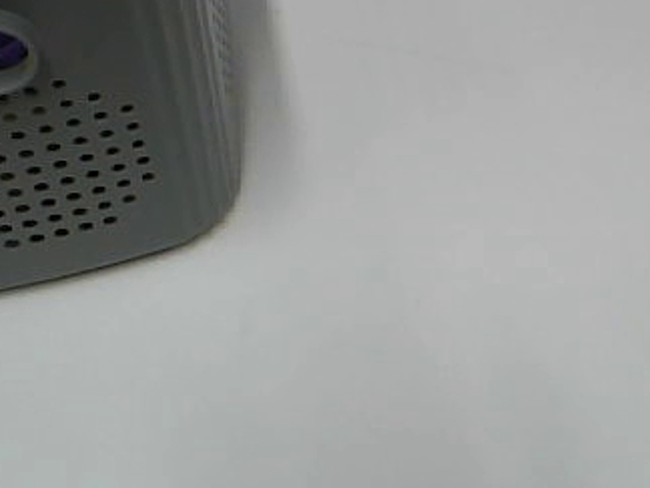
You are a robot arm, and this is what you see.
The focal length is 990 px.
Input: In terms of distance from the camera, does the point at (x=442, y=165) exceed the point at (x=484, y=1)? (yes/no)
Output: no
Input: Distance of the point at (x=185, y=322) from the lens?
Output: 41.8 centimetres
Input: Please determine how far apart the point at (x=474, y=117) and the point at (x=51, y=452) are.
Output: 24.4 centimetres
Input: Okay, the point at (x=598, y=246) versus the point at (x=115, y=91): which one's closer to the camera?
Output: the point at (x=115, y=91)
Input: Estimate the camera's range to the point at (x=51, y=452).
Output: 38.8 centimetres
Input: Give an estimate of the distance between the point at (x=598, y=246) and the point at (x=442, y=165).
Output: 8.1 centimetres
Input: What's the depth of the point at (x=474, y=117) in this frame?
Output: 47.8 centimetres
